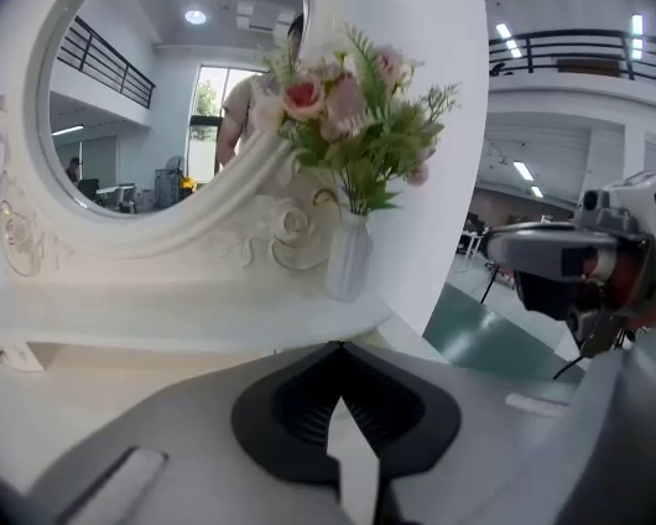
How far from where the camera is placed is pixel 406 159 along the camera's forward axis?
0.714 ft

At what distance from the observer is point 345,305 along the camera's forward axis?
263mm

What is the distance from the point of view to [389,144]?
0.501 feet

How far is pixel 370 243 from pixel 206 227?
8.56 inches

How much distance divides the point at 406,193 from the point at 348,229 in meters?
0.250

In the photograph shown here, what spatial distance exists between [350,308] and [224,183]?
9.14 inches

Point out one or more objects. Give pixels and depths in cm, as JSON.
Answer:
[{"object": "pale vase", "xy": [348, 258], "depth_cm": 24.3}]

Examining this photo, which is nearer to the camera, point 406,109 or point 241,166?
point 406,109

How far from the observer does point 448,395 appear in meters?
0.047

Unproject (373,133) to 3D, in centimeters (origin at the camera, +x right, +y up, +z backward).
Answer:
(3.8, 11.1, -13.7)

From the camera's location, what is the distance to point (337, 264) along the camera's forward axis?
253 millimetres

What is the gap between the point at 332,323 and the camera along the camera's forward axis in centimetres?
22.7

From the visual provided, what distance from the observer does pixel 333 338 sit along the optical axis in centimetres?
21.0

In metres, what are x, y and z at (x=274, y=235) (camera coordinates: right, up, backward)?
(-0.074, 0.037, -0.252)

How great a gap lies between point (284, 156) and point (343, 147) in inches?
4.14

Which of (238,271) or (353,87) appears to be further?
(238,271)

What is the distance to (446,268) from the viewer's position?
0.646 meters

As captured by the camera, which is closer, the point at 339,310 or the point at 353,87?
the point at 353,87
